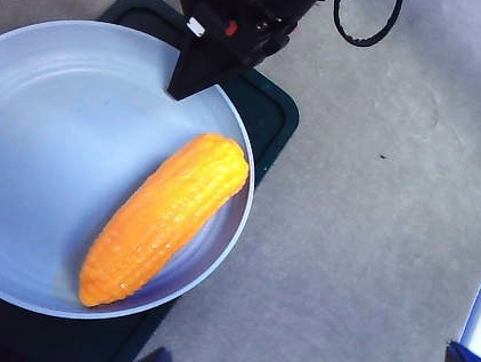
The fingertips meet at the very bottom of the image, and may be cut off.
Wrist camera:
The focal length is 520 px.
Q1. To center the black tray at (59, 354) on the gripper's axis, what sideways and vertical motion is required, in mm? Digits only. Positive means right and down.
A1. (-157, 112)

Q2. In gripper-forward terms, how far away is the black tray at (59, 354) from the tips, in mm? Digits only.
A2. 172

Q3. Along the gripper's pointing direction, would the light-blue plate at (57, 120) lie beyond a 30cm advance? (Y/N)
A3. N.

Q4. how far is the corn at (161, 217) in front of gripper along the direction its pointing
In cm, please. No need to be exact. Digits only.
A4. 20

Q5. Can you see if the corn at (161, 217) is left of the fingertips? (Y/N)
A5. Y.

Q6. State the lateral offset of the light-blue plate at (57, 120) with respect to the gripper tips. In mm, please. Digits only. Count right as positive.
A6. -174

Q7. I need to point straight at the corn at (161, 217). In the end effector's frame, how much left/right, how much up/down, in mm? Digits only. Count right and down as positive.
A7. (-94, 31)

